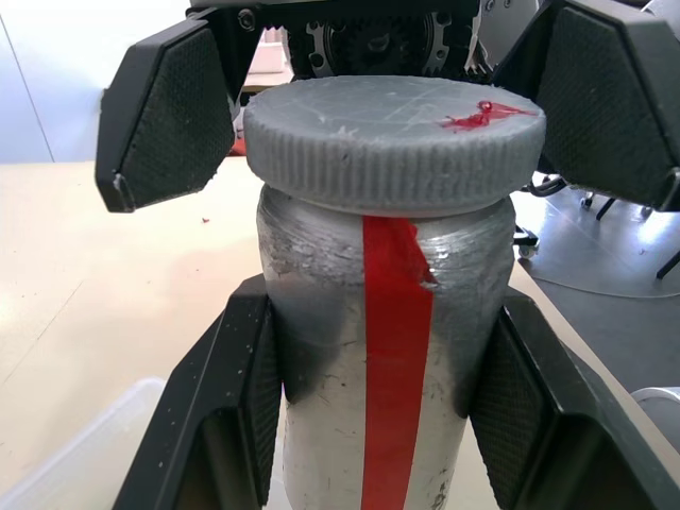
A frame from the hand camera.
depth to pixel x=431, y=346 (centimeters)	6.5
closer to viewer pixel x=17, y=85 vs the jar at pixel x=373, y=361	jar at pixel x=373, y=361
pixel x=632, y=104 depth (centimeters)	6.2
